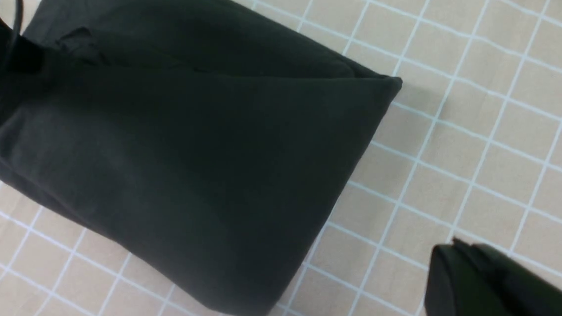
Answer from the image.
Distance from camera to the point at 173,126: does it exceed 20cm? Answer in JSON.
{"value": true}
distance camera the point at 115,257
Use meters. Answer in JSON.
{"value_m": 0.400}
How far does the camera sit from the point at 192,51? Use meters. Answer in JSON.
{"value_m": 0.416}
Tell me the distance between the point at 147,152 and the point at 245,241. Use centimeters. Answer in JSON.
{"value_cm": 12.0}
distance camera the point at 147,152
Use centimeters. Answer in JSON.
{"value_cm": 40.2}
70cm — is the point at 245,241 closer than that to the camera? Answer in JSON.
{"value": true}
